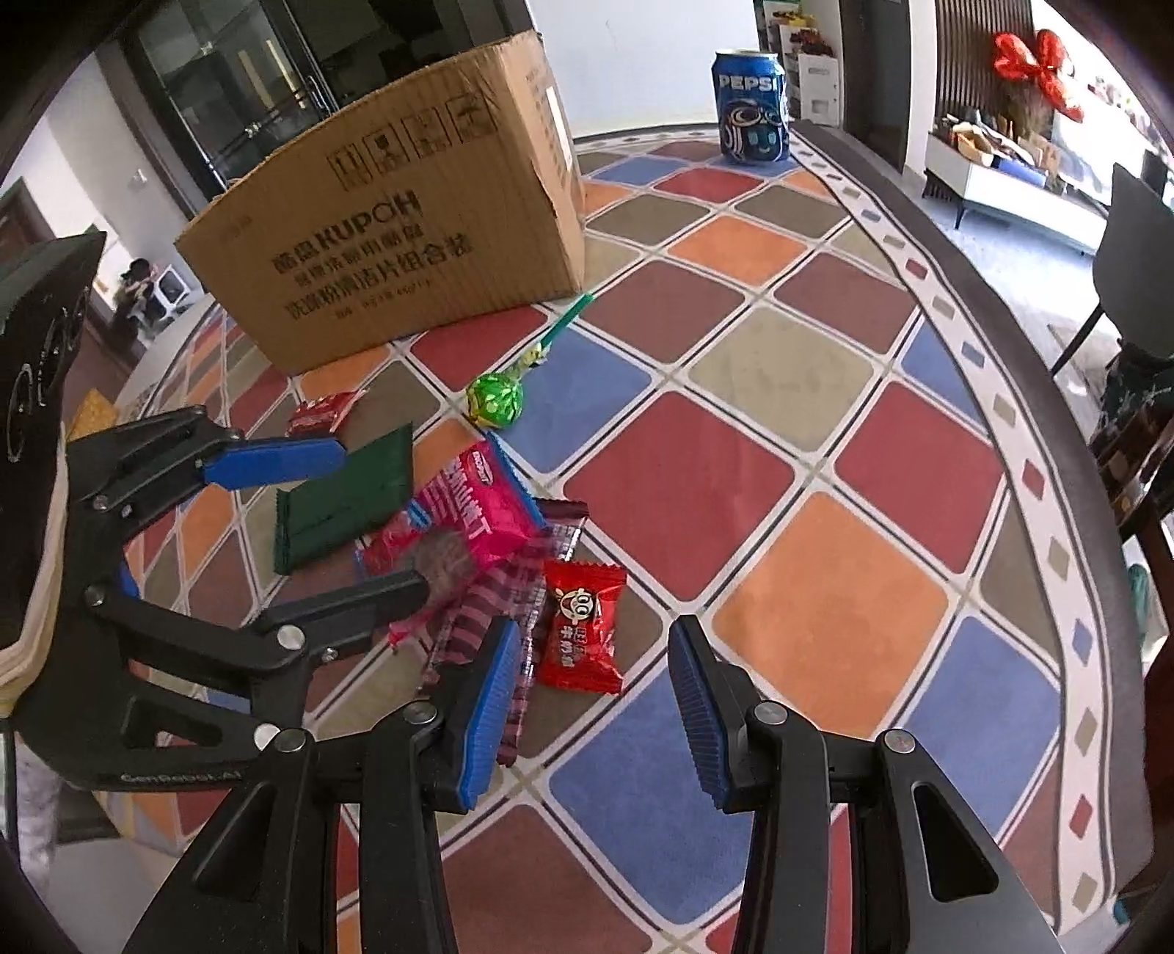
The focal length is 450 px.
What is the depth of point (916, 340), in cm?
17.3
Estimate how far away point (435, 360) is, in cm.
23.6
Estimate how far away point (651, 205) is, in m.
0.276
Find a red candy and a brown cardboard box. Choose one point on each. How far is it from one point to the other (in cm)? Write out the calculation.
Red candy: pixel (580, 650), depth ≈ 13.2 cm
Brown cardboard box: pixel (434, 203), depth ≈ 17.1 cm
Difference in the image plane ≈ 20.1 cm
Depth difference = 17.1 − 13.2 = 3.9 cm
Distance = √(difference in the image plane² + depth difference²) = √(20.1² + 3.9²) = 20.5 cm
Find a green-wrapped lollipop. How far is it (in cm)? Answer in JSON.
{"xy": [495, 395], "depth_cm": 18.2}
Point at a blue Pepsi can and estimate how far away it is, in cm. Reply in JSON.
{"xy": [752, 140], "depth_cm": 26.7}
